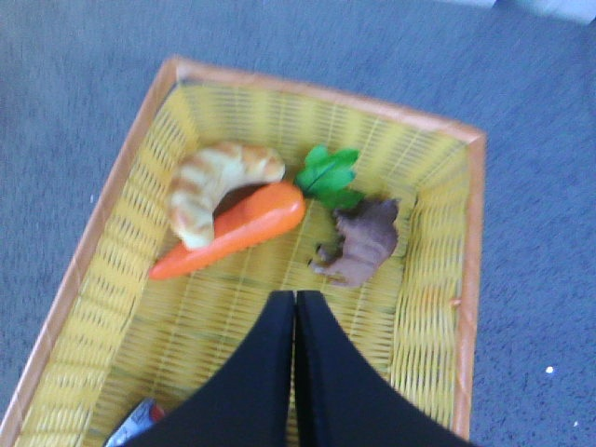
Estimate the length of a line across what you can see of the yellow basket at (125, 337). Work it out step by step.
Actual span: about 29.5 cm
Opposite edges: (76, 251), (479, 273)
Apparent span = sqrt((479 - 76)^2 + (273 - 251)^2) = 404 px
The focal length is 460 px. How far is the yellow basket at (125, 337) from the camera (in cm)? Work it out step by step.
Distance from the camera = focal length * actual span / apparent span = 460 * 29.5 / 404 = 33.6 cm
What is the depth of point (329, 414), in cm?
6.2
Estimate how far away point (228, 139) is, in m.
0.424
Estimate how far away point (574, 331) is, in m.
0.407
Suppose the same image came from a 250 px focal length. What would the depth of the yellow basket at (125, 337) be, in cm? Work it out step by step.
Distance from the camera = focal length * actual span / apparent span = 250 * 29.5 / 404 = 18.3 cm
